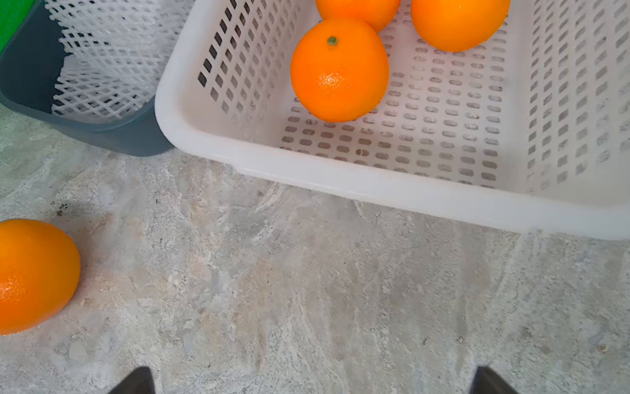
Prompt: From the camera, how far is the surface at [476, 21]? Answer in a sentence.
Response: It's about 27.1 centimeters away.

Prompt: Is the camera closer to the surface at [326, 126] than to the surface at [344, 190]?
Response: no

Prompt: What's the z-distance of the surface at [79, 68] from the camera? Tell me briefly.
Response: Depth: 30.2 centimeters.

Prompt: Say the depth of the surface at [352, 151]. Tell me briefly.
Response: Around 29.0 centimeters.

